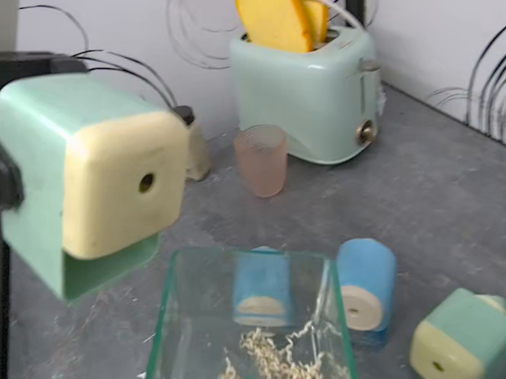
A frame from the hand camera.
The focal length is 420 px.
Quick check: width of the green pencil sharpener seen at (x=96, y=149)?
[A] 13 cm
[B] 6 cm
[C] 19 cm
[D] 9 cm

[B] 6 cm

